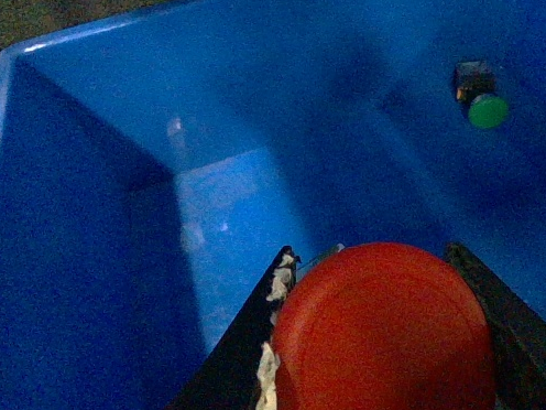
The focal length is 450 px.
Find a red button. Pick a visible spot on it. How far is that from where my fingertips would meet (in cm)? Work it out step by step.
Where the fingertips would meet: at (370, 264), depth ≈ 10.0 cm
Red button: at (383, 333), depth ≈ 7.1 cm
Forward = object depth - fingertip depth = 7.1 - 10.0 = -2.9 cm
Right of the fingertips ≈ 0.0 cm
Down from the fingertips ≈ 0.4 cm
Straight-line distance = √(forward² + right² + down²) = √((-2.9)² + 0.0² + 0.4²) = 2.9 cm
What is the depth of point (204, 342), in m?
0.32
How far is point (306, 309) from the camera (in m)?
0.07
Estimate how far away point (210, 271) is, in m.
0.35
